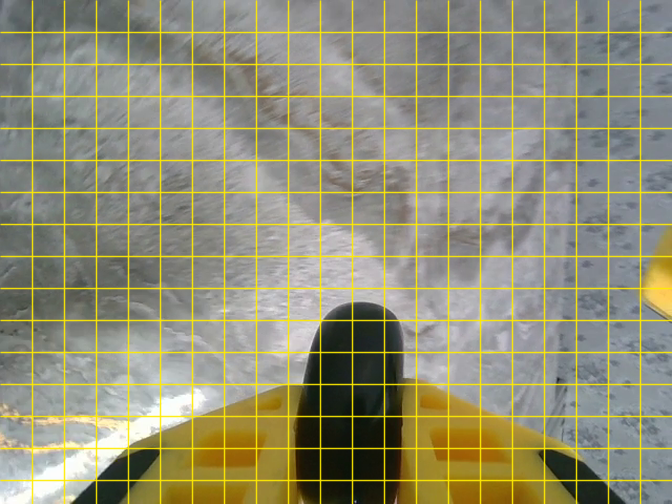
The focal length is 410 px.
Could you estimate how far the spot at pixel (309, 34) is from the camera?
6.0 in
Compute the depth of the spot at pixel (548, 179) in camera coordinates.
16.7 in
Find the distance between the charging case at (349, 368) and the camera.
3.0 in
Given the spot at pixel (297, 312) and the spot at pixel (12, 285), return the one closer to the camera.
the spot at pixel (12, 285)
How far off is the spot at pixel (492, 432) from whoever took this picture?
2.7 in
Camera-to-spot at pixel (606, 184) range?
21.6 in
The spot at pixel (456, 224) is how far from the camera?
10.5 in
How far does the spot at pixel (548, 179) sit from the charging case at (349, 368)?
16.5 in
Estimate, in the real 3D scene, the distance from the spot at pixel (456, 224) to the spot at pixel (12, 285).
9.1 in
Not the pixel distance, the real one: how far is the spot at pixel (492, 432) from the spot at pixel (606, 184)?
23.5 in
